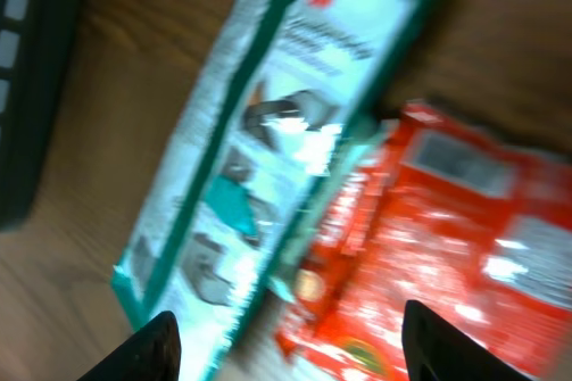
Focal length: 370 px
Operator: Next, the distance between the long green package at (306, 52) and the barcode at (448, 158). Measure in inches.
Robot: 3.2in
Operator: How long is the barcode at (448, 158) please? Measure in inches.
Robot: 1.6in
